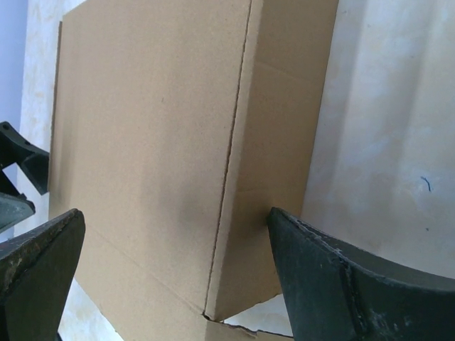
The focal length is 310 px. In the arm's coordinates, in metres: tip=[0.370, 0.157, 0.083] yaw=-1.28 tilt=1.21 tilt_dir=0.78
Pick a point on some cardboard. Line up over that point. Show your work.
Cardboard: pixel (191, 77)
Spot straight below the gripper: (187, 214)
Gap right in the image ~ 0.008 m
Gap up in the image ~ 0.068 m
Image right, in the arm's axes = (cos(yaw), sin(yaw)) = (cos(-1.28), sin(-1.28)) = (0.287, -0.958)
Image up, in the arm's axes = (-sin(yaw), cos(yaw)) = (0.958, 0.287)
Move = gap right * image right + gap up * image up = 0.008 * (0.287, -0.958) + 0.068 * (0.958, 0.287) = (0.067, 0.012) m
Target = tip + move = (0.370, 0.157) + (0.067, 0.012) = (0.437, 0.169) m
Distance to move = sqrt(0.067**2 + 0.012**2) = 0.068 m
Lined up before moving (within 0.02 m)? 0.068 >= 0.02, so no
